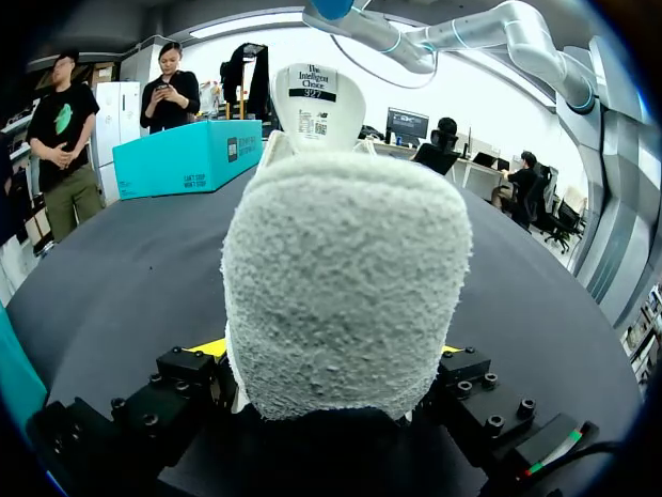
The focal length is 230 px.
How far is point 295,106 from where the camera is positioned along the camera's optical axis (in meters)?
0.12

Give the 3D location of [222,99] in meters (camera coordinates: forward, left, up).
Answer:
(2.287, 1.432, 2.006)

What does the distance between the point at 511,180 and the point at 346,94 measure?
3.42m

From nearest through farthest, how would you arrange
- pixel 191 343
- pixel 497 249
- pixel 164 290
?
pixel 191 343, pixel 164 290, pixel 497 249

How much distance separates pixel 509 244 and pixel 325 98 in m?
0.35

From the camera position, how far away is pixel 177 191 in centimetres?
37.2

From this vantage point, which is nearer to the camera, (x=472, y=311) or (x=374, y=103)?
(x=472, y=311)

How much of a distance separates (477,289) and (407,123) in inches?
124.08

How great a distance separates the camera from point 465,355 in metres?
0.07

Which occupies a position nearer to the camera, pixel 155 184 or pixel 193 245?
pixel 193 245

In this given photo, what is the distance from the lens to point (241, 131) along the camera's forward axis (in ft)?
1.56

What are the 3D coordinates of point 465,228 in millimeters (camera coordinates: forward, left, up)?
(46, -32, 5)

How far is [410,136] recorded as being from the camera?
8.792ft

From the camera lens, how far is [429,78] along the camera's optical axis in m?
2.27

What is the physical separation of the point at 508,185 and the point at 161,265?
12.232 ft

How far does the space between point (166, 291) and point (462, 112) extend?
3787 mm

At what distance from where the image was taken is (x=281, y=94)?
116mm

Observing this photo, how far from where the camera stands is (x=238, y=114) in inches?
84.05

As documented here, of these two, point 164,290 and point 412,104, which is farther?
point 412,104

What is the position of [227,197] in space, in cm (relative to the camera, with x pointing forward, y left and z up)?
(35.6, 17.8, 9.0)

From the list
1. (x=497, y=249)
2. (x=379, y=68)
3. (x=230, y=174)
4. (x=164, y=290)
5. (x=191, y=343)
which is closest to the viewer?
(x=191, y=343)

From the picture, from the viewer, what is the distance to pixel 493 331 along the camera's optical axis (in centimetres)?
14.0

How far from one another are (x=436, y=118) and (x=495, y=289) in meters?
3.36
